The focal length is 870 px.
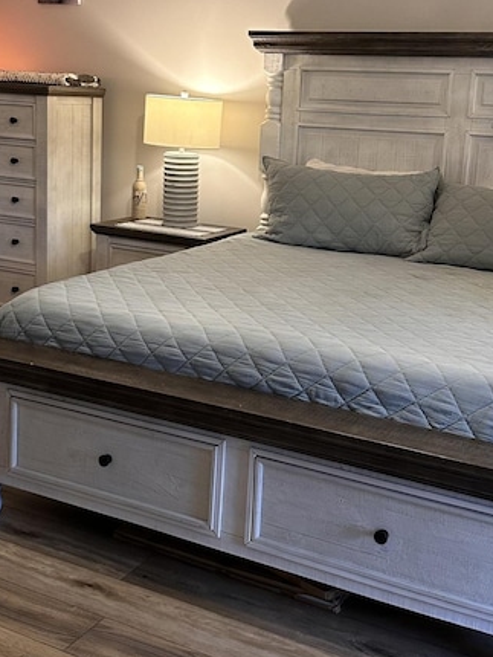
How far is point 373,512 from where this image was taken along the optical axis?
211 cm

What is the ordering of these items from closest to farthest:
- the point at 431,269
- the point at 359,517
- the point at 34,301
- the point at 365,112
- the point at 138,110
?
the point at 359,517 < the point at 34,301 < the point at 431,269 < the point at 365,112 < the point at 138,110

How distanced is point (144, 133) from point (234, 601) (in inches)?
104

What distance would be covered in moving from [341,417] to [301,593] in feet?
1.74

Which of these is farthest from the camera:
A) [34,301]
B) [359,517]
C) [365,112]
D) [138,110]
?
[138,110]

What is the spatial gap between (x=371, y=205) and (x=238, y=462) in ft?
5.19

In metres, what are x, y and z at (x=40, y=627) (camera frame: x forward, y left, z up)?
(2.17, 0.50, -0.71)

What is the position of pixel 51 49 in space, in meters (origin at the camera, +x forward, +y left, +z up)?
(4.79, 1.10, 1.57)

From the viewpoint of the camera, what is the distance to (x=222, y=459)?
2.26m

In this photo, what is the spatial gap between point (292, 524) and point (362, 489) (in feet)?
0.73

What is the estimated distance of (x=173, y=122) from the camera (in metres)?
4.06

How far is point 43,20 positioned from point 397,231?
8.40 ft

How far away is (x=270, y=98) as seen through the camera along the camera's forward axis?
159 inches

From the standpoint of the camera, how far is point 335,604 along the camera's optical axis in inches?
90.7

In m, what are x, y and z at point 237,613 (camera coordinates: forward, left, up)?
(2.28, 0.02, -0.72)

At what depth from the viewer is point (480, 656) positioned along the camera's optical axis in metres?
2.18

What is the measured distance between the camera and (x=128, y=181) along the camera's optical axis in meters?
4.72

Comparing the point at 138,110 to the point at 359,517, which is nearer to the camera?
the point at 359,517

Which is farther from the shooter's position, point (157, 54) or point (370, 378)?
point (157, 54)

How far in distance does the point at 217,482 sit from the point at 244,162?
240 centimetres

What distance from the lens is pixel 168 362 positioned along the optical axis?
2362 mm

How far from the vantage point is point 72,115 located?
4.41 metres
